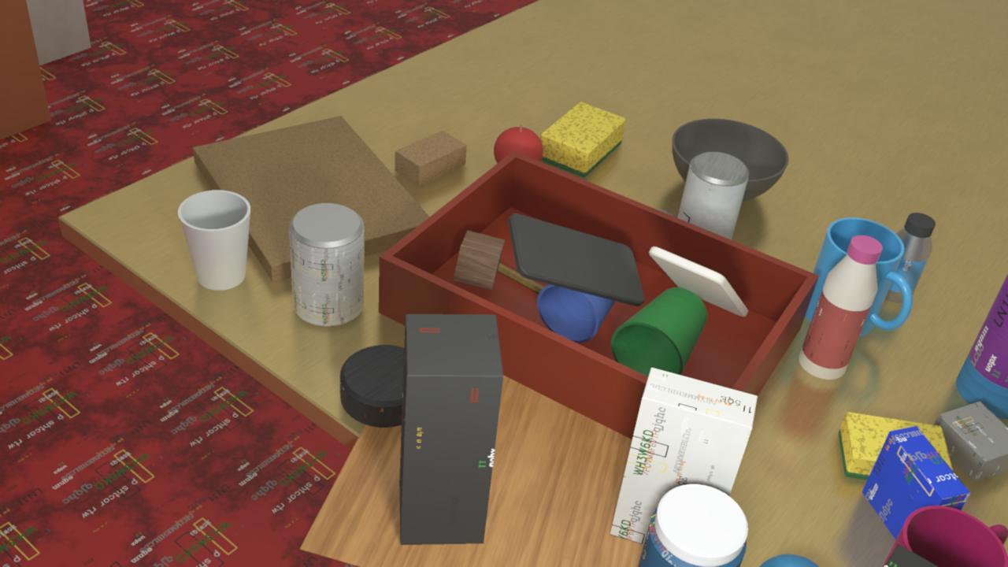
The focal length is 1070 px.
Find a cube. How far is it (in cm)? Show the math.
Location: (479, 260)
Edge pixels: (458, 255), (499, 265)
Size in pixels = √((499 - 458)² + (265 - 255)²) = 42 px
True size ≈ 4.5 cm
Depth = focal length × true size / size in pixels = 1070 × 4.5 / 42 = 114.6 cm
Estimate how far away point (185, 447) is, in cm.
196.8
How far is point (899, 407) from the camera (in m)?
1.087
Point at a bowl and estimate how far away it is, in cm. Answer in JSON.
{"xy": [735, 143], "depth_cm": 140.4}
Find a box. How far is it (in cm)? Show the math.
Location: (680, 445)
Edge pixels: (630, 451), (734, 479)
Size in pixels = √((734 - 630)² + (479 - 451)²) = 108 px
True size ≈ 8.4 cm
Depth = focal length × true size / size in pixels = 1070 × 8.4 / 108 = 83.2 cm
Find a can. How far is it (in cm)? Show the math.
Location: (327, 264)
Edge pixels: (326, 203), (326, 326)
Size in pixels = 326 - 203 = 123 px
True size ≈ 12.6 cm
Depth = focal length × true size / size in pixels = 1070 × 12.6 / 123 = 109.6 cm
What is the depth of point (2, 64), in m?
2.597
